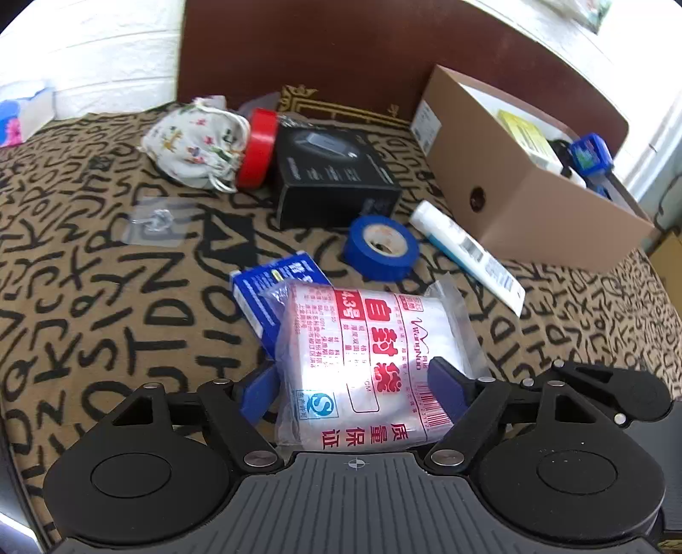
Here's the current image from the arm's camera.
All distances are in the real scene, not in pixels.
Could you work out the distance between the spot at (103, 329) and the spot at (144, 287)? 0.041 m.
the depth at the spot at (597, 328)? 0.294 m.
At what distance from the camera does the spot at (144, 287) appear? 0.179 m.
